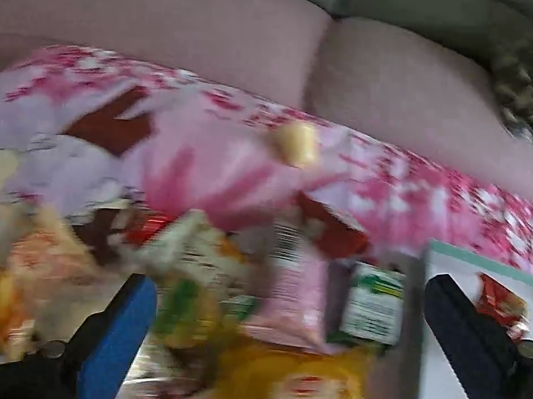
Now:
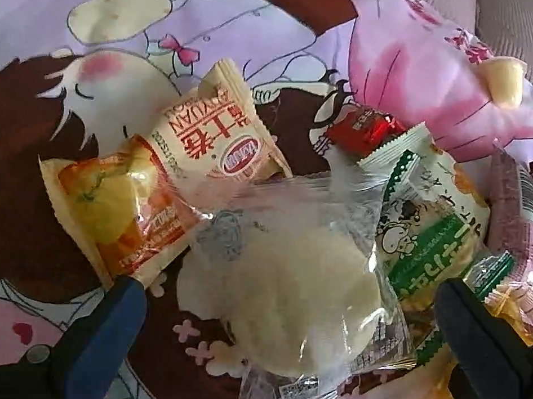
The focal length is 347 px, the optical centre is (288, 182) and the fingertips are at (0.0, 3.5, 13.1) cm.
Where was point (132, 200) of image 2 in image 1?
[2, 299]
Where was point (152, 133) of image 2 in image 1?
[7, 260]
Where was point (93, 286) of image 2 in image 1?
out of view
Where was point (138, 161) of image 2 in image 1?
[2, 276]
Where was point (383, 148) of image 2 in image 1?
[156, 238]
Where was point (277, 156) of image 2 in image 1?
[80, 260]
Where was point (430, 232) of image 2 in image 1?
[177, 294]
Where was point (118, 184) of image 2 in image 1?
out of view
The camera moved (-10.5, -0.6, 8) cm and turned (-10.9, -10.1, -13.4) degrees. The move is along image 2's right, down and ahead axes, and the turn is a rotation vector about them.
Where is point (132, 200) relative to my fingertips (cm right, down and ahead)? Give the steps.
Same point in image 1: (2, 299)
Lens distortion: too large to triangulate
Depth by eye ~ 11.3 cm
Right of the camera ~ -5.4 cm
Down from the camera ~ 0.6 cm
From the fingertips = (right, down, depth) - fingertips = (-5.4, 0.6, 11.3) - (0.0, 3.5, 13.1) = (-5.4, -2.9, -1.8) cm
Between the fingers? no
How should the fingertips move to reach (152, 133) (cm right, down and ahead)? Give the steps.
Same point in image 1: (7, 260)
Lens distortion: too large to triangulate
Depth by eye ~ 12.1 cm
Right of the camera ~ -5.0 cm
Down from the camera ~ -1.8 cm
From the fingertips = (right, down, depth) - fingertips = (-5.0, -1.8, 12.1) - (0.0, 3.5, 13.1) = (-5.0, -5.3, -1.0) cm
Between the fingers? no
